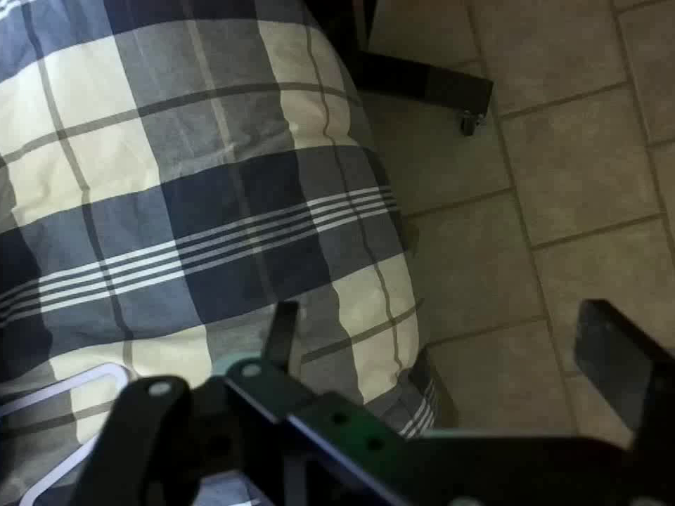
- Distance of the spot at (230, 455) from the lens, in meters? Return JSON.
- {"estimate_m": 0.115}
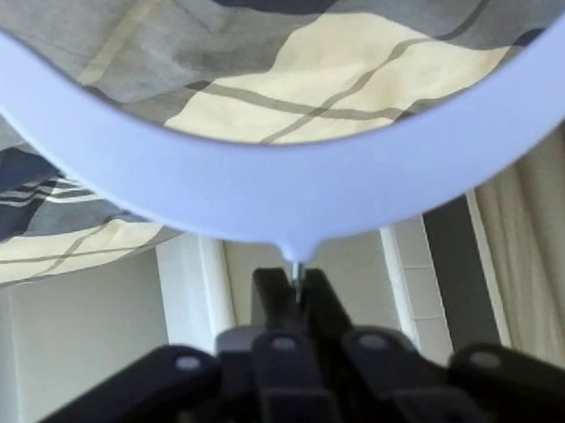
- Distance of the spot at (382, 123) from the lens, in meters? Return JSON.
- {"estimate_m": 0.437}
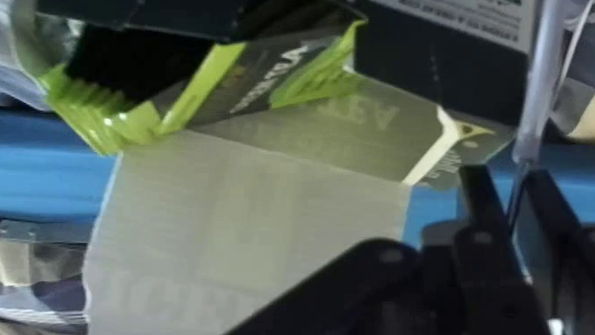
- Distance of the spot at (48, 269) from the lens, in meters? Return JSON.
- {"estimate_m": 0.650}
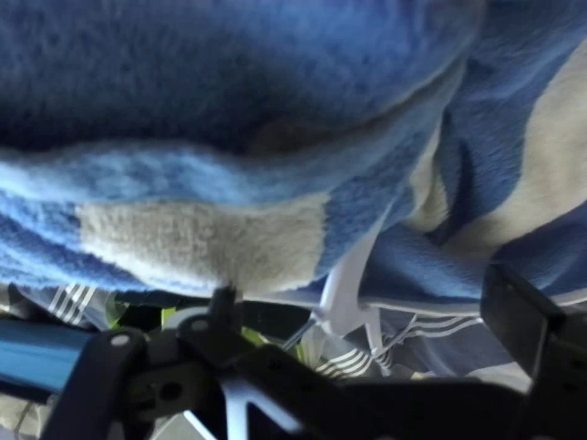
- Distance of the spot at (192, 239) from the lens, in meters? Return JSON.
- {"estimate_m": 0.129}
